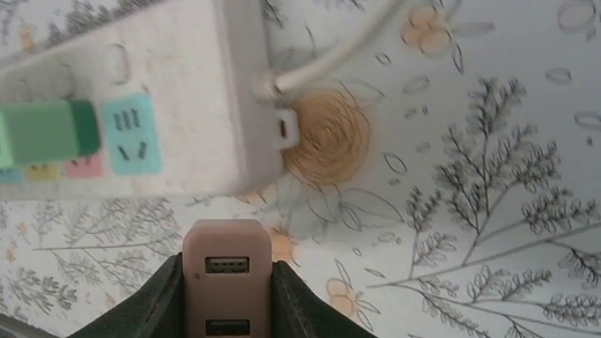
Q: Tearing strips off a print of this image starting at its bottom, which of the pink plug or the socket is torn away first?
A: the pink plug
Q: Suppose the picture is drawn on a screen starting at its bottom row. Which shows up first, the pink plug or the socket?
A: the pink plug
